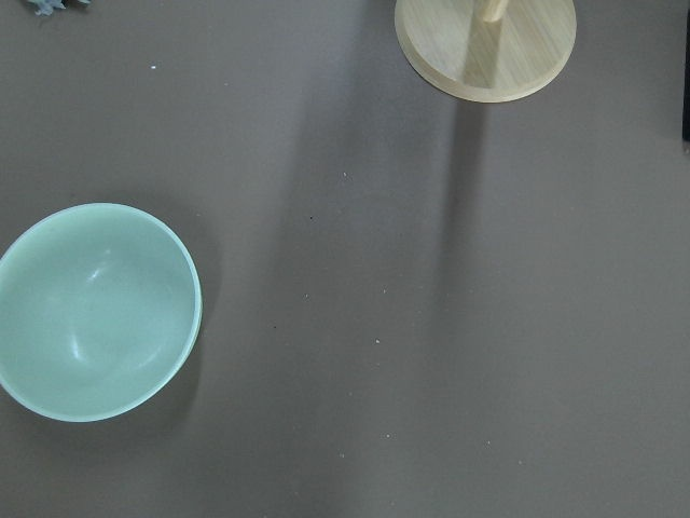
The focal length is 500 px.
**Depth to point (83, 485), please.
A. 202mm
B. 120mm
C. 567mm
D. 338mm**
D

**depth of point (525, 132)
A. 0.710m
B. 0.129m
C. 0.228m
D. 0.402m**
D

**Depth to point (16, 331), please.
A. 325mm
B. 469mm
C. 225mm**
A

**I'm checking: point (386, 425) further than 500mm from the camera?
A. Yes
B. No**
B

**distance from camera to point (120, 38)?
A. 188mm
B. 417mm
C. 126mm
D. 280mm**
B

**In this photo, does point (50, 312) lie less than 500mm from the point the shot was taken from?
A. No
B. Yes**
B

